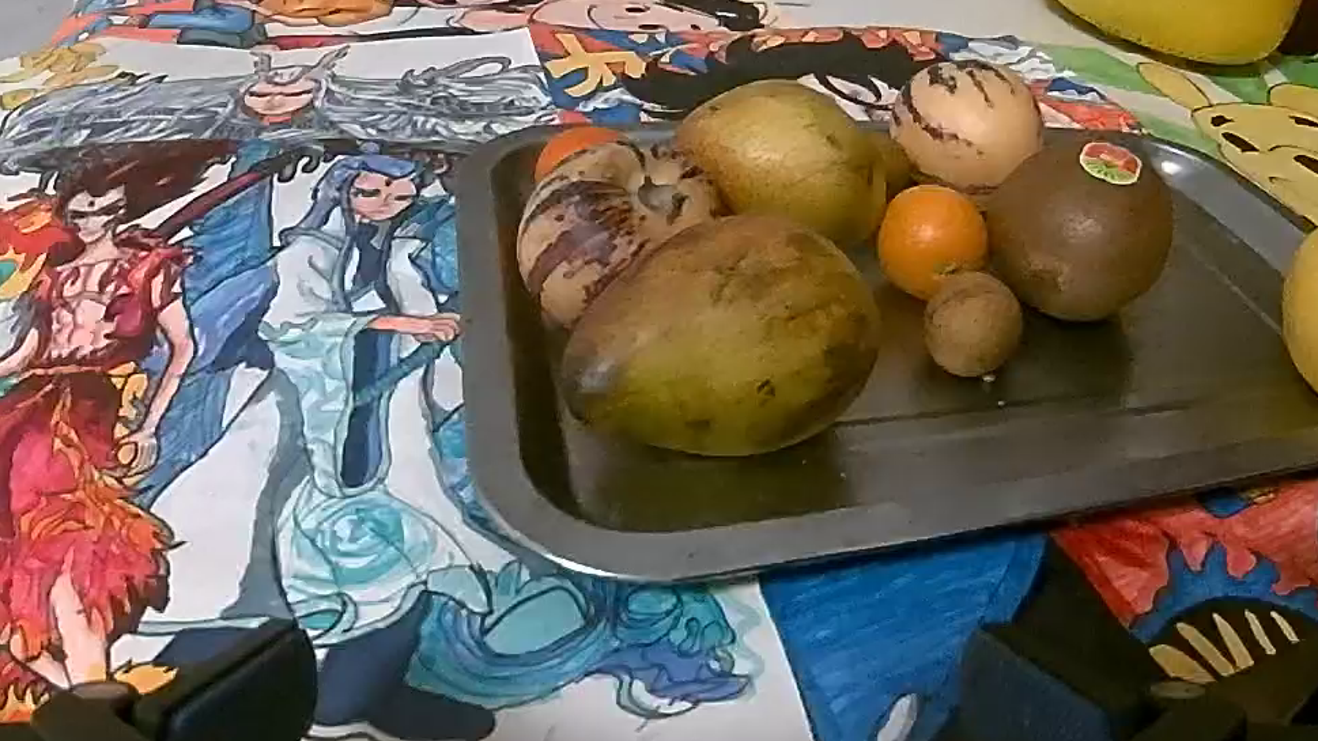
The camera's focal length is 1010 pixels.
Suppose the metal tray located at (1175,396) gets flicked horizontally so it leaves the picture as soon as possible. Does it go left or right?
Right
If this photo were printed on thin paper, held up to a light and viewed from the back, on which side would the metal tray located at (1175,396) be: left or right?
Left
